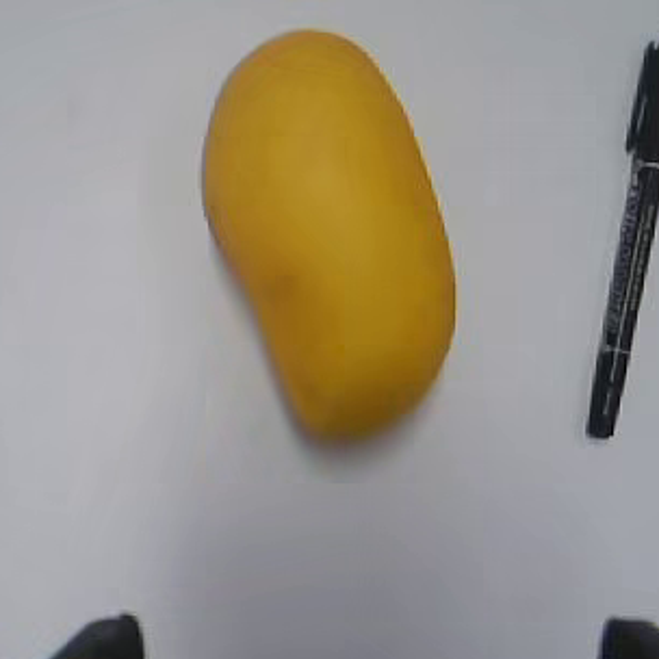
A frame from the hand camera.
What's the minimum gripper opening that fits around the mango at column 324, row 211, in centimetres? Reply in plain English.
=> The estimated width of the mango at column 324, row 211 is 6.0 centimetres.
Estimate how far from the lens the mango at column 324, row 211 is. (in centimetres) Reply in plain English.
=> The mango at column 324, row 211 sits 28.3 centimetres from the camera.
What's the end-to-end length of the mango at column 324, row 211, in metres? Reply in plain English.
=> The physical length of the mango at column 324, row 211 comes to roughly 0.110 metres.
